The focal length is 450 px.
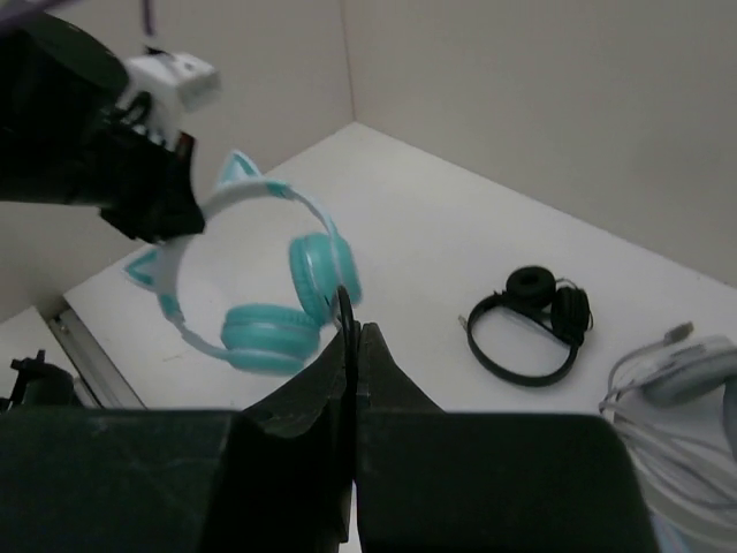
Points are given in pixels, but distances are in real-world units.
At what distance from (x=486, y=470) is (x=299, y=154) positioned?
0.994 metres

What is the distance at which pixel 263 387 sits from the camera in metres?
0.605

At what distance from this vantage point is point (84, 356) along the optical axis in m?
0.673

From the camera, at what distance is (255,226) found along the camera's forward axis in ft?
2.704

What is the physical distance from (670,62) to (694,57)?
26 mm

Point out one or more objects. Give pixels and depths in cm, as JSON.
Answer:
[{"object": "teal headphones", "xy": [271, 328], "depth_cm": 36.4}]

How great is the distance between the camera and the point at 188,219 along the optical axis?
428 millimetres

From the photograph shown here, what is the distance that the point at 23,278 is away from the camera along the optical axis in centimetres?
69.5

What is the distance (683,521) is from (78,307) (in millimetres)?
854

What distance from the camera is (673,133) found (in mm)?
592

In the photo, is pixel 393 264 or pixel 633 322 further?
pixel 393 264

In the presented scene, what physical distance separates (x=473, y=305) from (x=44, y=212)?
65.9cm

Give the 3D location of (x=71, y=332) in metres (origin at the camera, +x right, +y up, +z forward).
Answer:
(-0.484, -0.093, 0.705)

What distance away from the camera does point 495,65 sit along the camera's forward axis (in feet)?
2.350

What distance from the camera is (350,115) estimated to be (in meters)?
1.043

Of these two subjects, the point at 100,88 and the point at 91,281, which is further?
the point at 91,281

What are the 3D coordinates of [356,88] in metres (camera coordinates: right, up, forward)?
(-0.049, 0.406, 0.989)

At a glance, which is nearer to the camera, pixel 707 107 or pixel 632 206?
pixel 707 107
